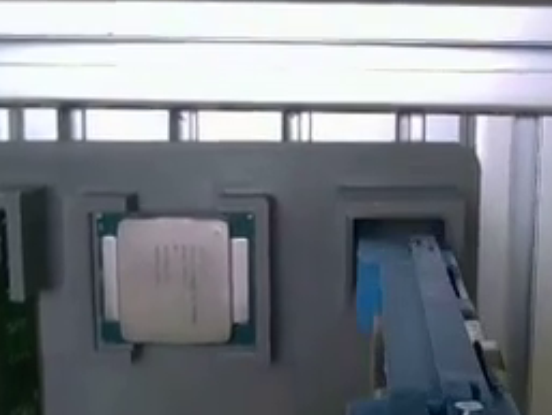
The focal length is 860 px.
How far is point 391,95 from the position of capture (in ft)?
0.953

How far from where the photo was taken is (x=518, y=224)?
0.956 ft

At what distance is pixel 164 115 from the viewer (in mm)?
303

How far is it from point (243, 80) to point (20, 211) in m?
0.085

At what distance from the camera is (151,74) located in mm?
299

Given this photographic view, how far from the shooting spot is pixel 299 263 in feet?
0.963

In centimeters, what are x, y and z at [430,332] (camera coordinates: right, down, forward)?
(3.1, 2.5, 17.1)

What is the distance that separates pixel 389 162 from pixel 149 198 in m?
0.084

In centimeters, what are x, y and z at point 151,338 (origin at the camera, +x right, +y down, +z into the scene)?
(-4.1, 4.4, 29.1)

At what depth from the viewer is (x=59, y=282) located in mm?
300

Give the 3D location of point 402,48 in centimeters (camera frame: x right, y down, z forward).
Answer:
(4.4, -5.5, 28.9)

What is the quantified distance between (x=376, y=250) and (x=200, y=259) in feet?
0.231

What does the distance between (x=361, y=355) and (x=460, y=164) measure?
7.4cm

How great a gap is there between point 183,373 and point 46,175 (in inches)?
3.27

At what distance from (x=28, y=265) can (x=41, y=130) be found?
0.051 meters

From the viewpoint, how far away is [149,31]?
0.977ft

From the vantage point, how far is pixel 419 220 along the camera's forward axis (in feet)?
0.874

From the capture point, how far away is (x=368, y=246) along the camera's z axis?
24.9cm
